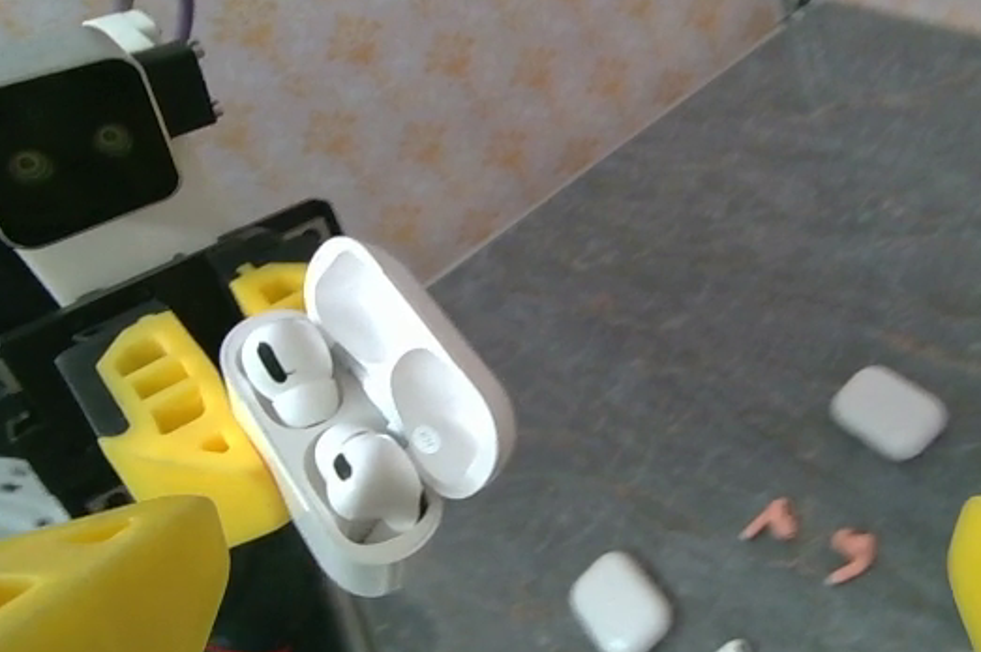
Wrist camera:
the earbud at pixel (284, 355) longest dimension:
2.1 centimeters
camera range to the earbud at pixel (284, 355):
14.0 centimeters
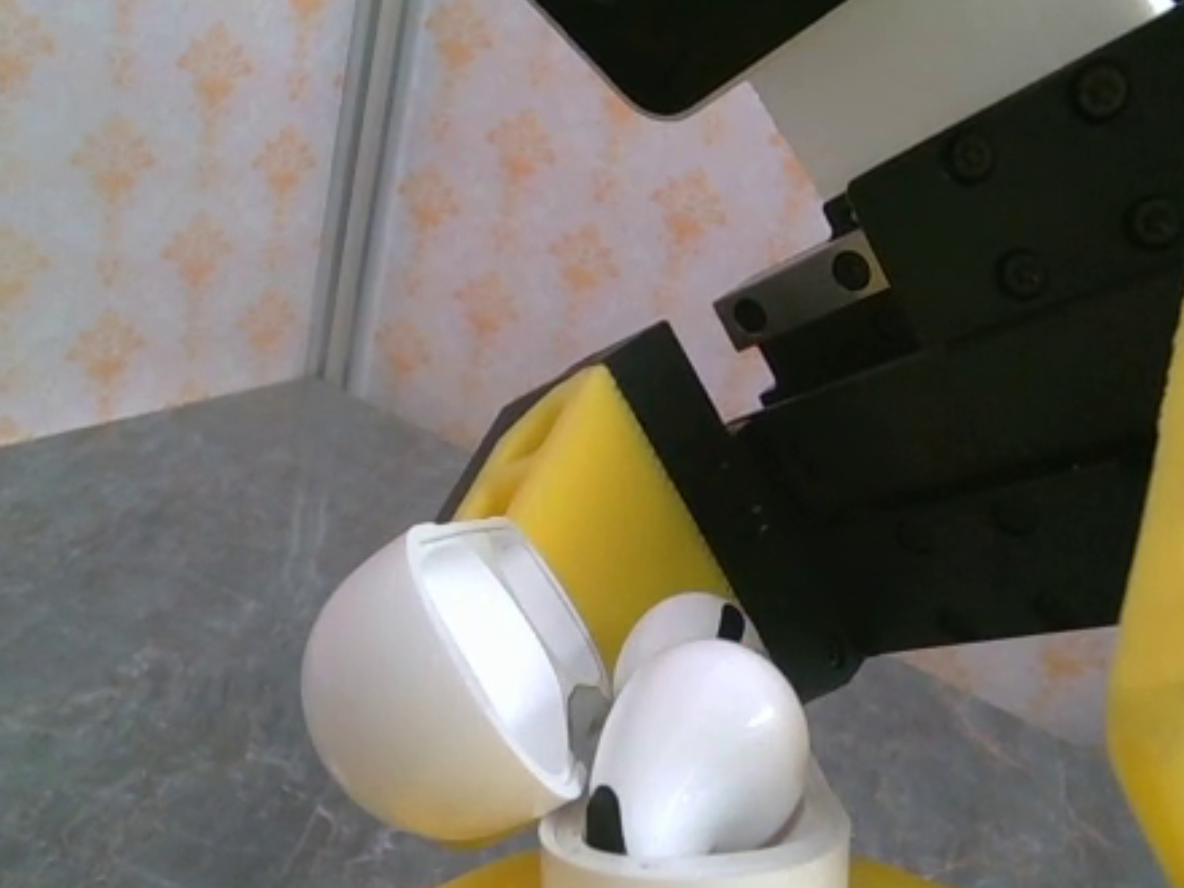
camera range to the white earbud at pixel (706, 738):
6.8 centimeters
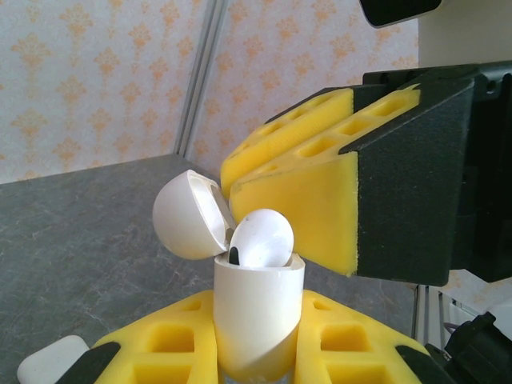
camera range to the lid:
6.4 centimeters
